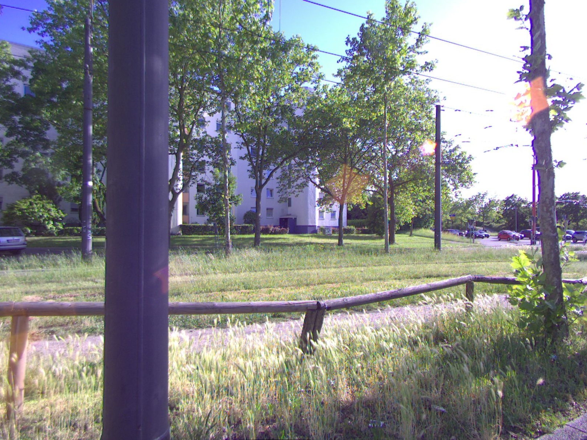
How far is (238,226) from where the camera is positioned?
145 ft

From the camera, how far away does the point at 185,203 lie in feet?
151

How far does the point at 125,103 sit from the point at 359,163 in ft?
110

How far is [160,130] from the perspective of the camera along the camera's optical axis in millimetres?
1910

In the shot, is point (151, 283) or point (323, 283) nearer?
point (151, 283)

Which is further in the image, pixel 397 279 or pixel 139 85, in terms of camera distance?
pixel 397 279

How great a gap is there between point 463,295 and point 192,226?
3631cm

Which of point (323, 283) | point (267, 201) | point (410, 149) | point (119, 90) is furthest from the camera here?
point (267, 201)

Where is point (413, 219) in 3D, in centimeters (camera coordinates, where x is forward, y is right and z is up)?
(6721, 2203, 12)

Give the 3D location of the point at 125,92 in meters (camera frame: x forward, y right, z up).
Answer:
(1.77, -0.83, 0.61)

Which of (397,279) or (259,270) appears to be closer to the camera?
(397,279)

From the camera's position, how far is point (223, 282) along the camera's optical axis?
8.21 metres

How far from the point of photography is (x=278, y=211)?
5394 cm

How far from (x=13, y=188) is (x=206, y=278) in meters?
36.6

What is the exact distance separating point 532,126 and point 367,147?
1064 inches

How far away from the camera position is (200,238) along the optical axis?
31.1m

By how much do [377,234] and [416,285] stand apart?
42169mm

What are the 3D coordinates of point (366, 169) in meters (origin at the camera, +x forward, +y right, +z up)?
(33.36, 6.68, 4.45)

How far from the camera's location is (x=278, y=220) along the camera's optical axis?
53.8 meters

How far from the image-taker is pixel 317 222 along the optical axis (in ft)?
192

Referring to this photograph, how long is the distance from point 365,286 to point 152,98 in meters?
6.74

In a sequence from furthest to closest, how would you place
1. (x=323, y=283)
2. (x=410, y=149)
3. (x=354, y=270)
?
(x=410, y=149) > (x=354, y=270) > (x=323, y=283)

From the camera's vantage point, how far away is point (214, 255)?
47.3 feet
